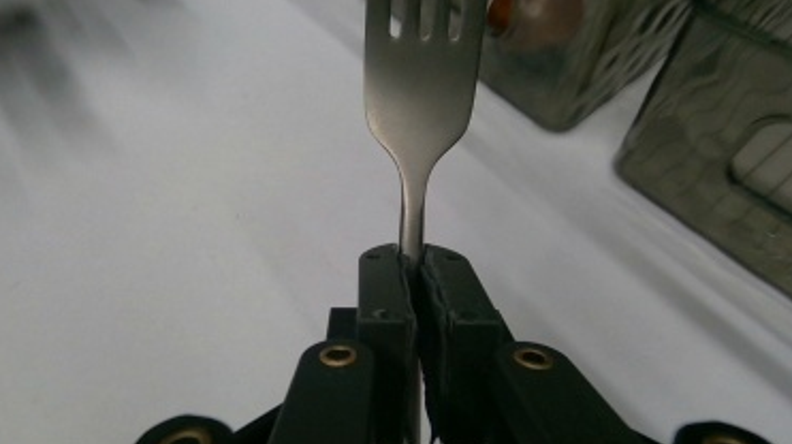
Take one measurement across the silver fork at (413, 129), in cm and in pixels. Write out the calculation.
True size ≈ 1.9 cm
Endpoints: (370, 129), (464, 129)
Size in the image = 464 − 370 = 94 px
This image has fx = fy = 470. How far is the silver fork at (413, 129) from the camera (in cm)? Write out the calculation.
Distance from the camera = focal length × true size ÷ size in the image = 470 × 1.9 ÷ 94 = 9.5 cm
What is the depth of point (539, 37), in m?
0.17
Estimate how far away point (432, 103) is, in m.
0.09
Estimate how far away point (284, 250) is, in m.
0.20
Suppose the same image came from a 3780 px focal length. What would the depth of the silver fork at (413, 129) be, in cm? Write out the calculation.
Distance from the camera = focal length × true size ÷ size in the image = 3780 × 1.9 ÷ 94 = 76.4 cm
